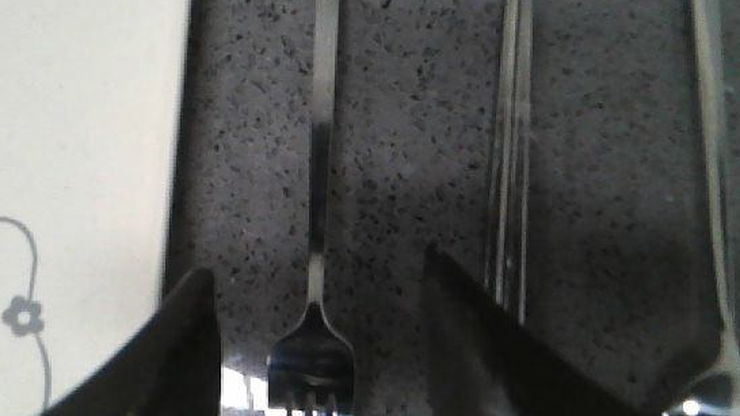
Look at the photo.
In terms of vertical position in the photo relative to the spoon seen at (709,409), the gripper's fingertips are further up.
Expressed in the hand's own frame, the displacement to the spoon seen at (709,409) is 108 mm right, 68 mm down and 51 mm forward.
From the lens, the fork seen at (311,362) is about 179 mm away.
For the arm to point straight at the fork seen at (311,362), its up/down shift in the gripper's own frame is 50 mm down.
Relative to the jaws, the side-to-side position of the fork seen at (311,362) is 3 mm left.
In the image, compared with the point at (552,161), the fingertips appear lower.
